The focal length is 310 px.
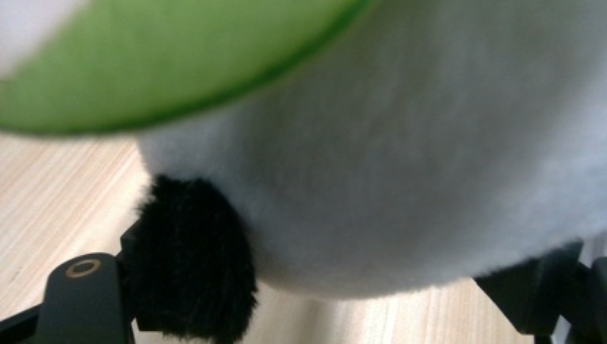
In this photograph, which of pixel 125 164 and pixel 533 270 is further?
pixel 125 164

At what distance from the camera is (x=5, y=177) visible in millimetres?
190

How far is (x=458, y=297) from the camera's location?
0.589 feet

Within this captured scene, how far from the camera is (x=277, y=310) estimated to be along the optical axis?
0.553 ft

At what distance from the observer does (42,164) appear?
0.644 ft

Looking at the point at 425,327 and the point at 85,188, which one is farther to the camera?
the point at 85,188

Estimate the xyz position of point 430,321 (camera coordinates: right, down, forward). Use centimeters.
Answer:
(7.1, 8.3, 17.2)

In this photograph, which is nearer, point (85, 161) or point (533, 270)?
point (533, 270)

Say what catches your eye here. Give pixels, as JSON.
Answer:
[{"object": "black paw", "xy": [193, 258]}]

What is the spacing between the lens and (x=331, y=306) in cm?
17.2

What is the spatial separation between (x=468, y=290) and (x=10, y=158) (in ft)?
0.97

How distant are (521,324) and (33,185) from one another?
0.25 m

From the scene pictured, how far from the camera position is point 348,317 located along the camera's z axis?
0.558 ft

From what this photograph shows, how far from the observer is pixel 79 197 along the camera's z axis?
18.8 cm

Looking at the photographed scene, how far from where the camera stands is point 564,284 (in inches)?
2.78

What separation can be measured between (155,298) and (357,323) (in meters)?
0.13

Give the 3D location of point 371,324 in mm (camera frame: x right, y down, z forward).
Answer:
(37, 83, 169)

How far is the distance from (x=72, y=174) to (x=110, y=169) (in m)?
0.02
